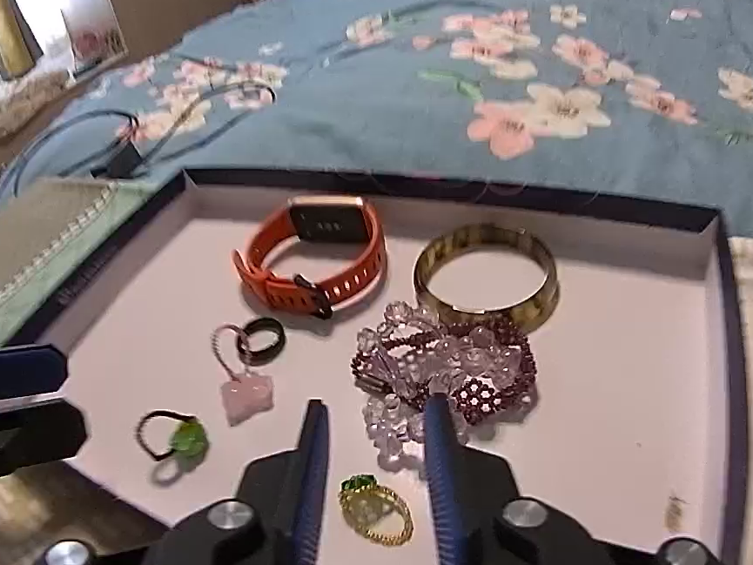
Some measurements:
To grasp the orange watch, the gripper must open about 6.8 cm.
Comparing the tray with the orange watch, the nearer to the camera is the tray.
